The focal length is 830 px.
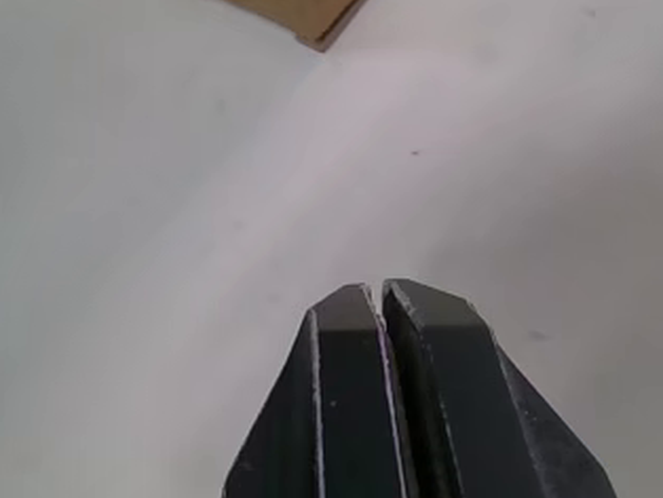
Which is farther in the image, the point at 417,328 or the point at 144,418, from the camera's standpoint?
the point at 144,418

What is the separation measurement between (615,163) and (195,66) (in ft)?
0.29

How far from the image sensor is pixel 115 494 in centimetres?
14.3

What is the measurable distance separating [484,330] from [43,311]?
112mm

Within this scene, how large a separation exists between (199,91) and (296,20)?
2.5 centimetres

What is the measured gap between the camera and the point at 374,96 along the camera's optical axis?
15.7 cm

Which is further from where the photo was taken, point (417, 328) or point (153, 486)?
point (153, 486)

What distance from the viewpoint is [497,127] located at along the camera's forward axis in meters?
0.14

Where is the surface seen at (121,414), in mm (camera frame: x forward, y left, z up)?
(149, 38, -30)

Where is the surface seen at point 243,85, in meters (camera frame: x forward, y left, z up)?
(0.169, 0.018, 0.033)

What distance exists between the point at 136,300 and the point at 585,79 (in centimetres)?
9.2

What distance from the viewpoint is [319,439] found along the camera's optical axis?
6.7 centimetres

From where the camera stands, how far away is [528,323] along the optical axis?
12.9 centimetres

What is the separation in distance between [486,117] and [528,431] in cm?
8.8

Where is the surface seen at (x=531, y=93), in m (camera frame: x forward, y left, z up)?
(0.146, -0.035, 0.027)

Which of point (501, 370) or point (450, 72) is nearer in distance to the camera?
point (501, 370)

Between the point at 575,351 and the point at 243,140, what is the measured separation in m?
0.08

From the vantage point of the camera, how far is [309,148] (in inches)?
6.23

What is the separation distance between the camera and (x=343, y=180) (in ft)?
0.50

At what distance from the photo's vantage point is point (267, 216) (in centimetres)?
15.5

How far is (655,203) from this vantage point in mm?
129
